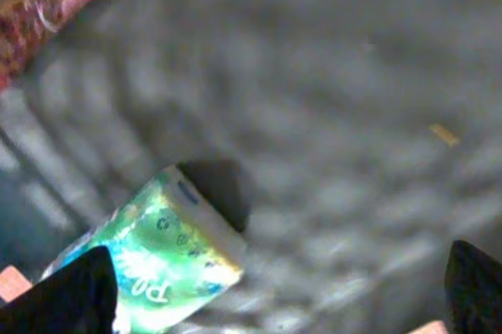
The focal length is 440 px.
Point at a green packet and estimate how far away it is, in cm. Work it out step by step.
Pixel: (177, 247)
Endpoints: (110, 218), (189, 315)
Apparent span = √((189 − 110)² + (315 − 218)²) = 125 px
Physical span ≈ 5.1 cm
Depth = focal length × physical span / apparent span = 440 × 5.1 / 125 = 18.0 cm
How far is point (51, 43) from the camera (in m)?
0.18
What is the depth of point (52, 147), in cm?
19.0
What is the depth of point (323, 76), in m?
0.18
